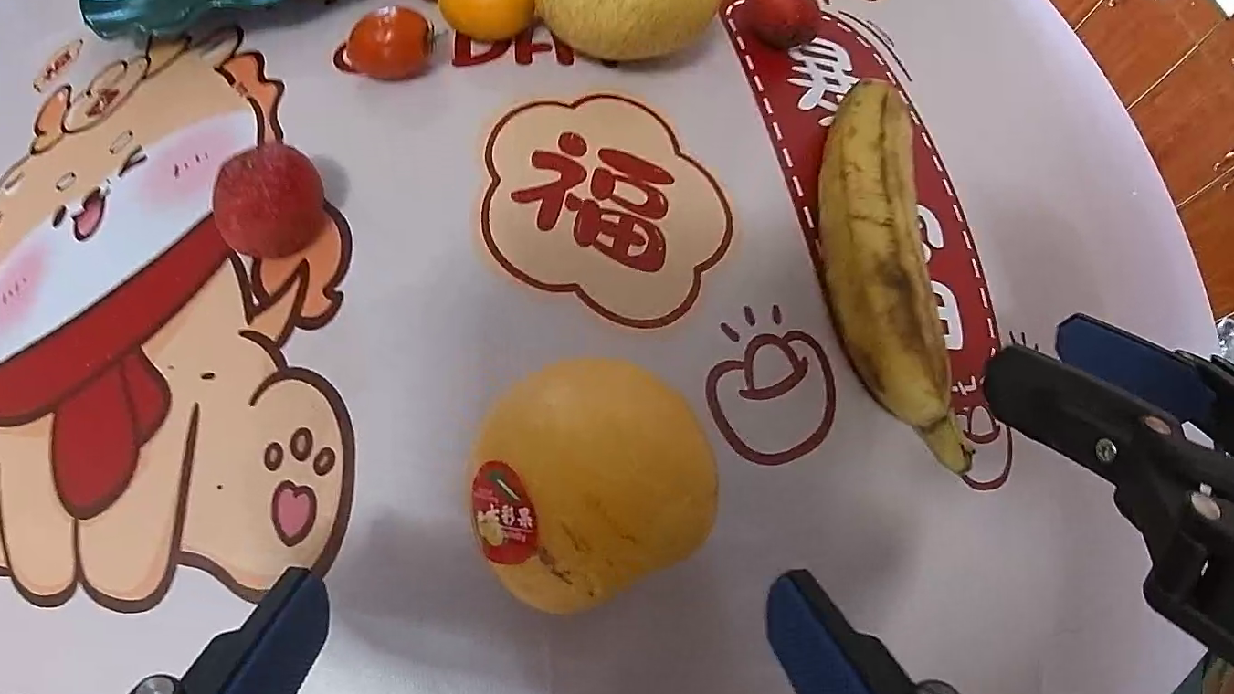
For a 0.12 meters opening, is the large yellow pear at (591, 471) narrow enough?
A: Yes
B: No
A

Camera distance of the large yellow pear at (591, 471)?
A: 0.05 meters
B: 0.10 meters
B

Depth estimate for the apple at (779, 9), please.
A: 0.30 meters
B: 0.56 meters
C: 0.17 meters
C

